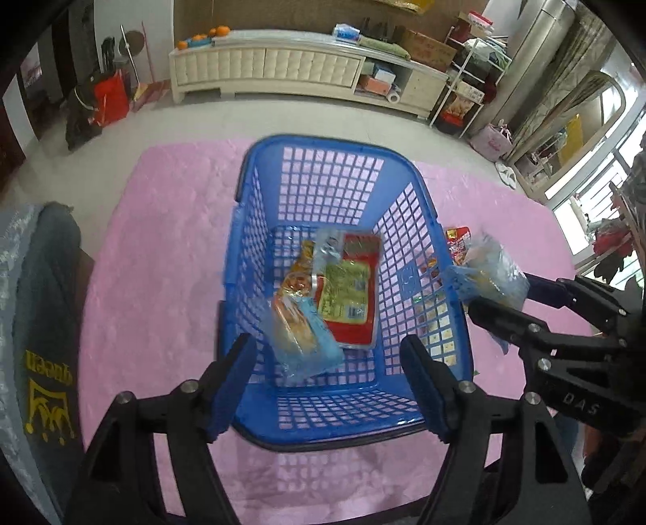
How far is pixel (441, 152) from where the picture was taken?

Looks like 46.2 in.

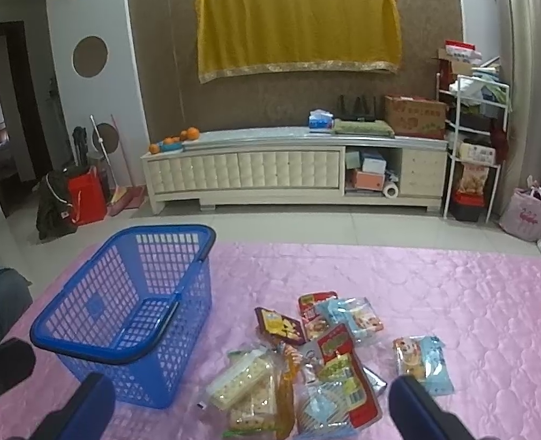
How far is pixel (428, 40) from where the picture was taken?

Looks like 56.2 in.

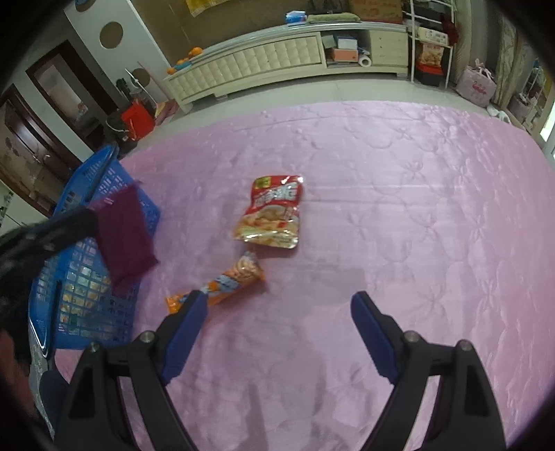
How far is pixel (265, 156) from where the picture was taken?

Looks like 9.5 in.

